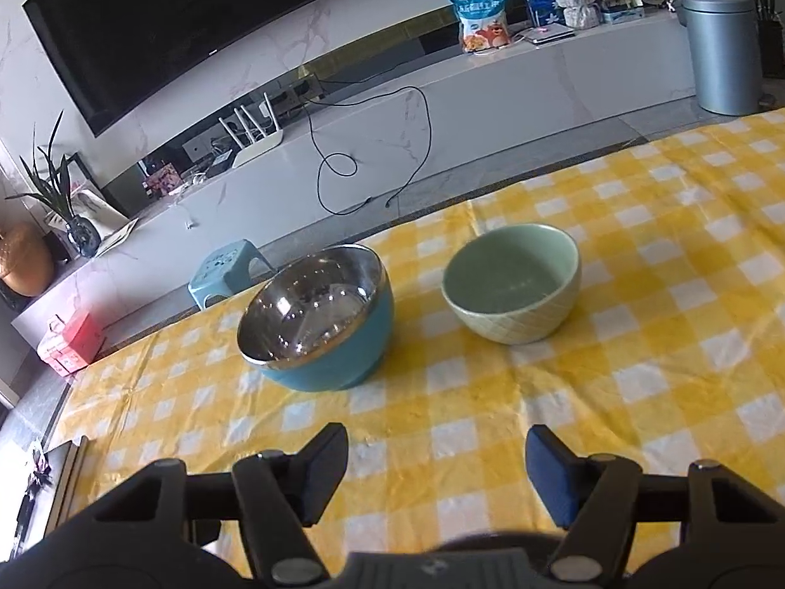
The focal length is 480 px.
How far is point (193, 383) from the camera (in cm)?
43.8
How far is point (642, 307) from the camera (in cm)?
30.9
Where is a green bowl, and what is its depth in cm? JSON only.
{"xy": [510, 284], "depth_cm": 34.6}
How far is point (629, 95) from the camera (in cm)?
131.4
